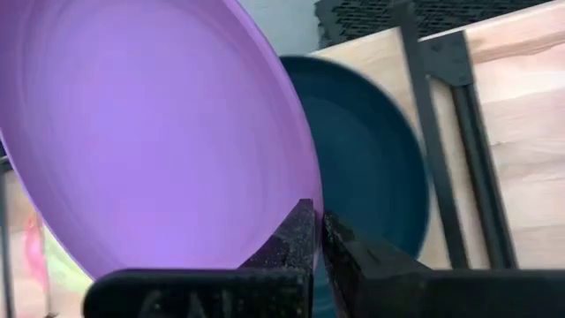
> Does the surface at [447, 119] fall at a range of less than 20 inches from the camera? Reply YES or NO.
YES.
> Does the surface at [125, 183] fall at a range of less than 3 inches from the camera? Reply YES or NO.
NO.
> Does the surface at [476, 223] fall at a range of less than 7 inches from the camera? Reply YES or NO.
NO.
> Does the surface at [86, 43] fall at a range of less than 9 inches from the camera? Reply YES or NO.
YES.
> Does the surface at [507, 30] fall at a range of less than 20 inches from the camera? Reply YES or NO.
YES.
